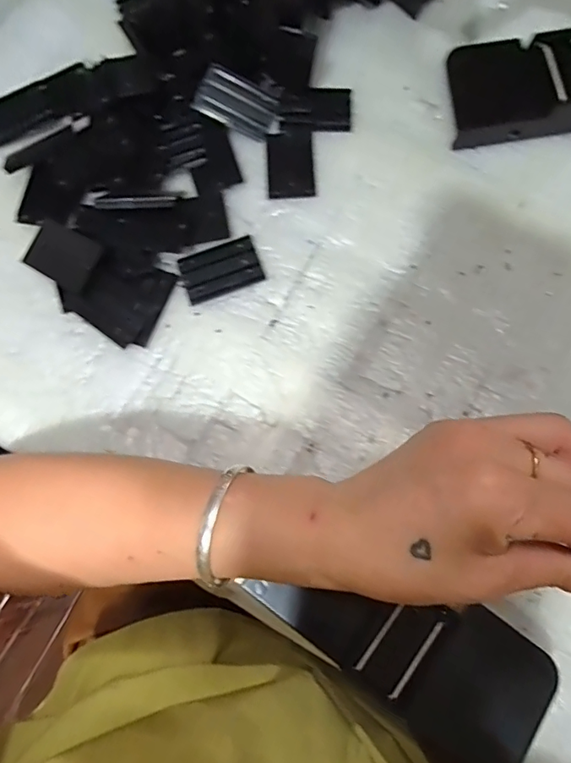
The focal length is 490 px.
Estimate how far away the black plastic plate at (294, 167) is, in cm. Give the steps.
Edges: (291, 127), (291, 199)
Actual size ≈ 5.2 cm
Apparent size = 199 - 127 = 72 px
Depth = focal length × actual size / apparent size = 490 × 5.2 / 72 = 35.4 cm
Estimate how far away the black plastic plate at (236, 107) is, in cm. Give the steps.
Edges: (196, 89), (279, 124)
Actual size ≈ 6.6 cm
Apparent size = √((279 - 196)² + (124 - 89)²) = 90 px
Depth = focal length × actual size / apparent size = 490 × 6.6 / 90 = 35.9 cm
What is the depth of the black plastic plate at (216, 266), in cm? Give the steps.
Edges: (182, 284), (258, 256)
Actual size ≈ 5.5 cm
Apparent size = √((258 - 182)² + (284 - 256)²) = 81 px
Depth = focal length × actual size / apparent size = 490 × 5.5 / 81 = 33.3 cm
